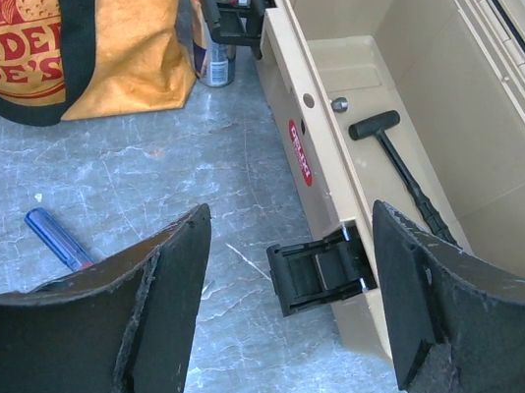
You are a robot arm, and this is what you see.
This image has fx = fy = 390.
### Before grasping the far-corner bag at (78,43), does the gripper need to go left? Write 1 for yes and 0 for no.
1

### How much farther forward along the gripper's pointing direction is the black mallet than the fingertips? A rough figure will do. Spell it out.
Eleven inches

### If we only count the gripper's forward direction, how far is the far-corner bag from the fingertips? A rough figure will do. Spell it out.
Nine inches

